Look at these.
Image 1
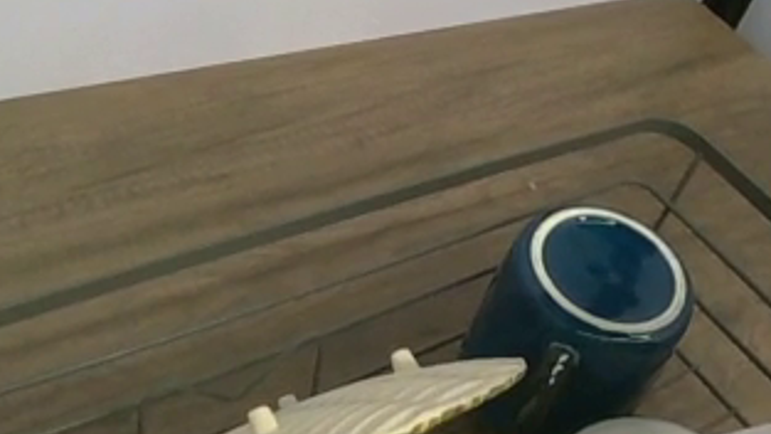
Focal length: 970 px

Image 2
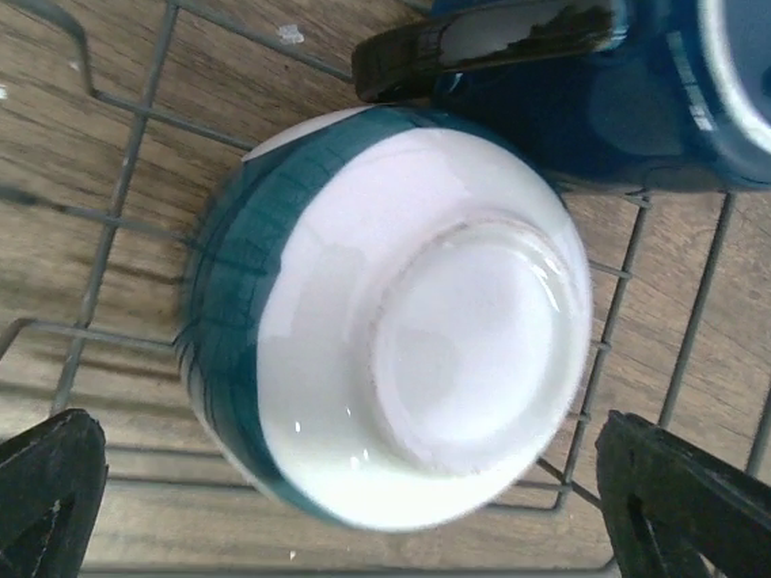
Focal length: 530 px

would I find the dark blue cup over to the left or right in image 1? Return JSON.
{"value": "right"}

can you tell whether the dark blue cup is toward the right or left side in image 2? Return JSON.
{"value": "right"}

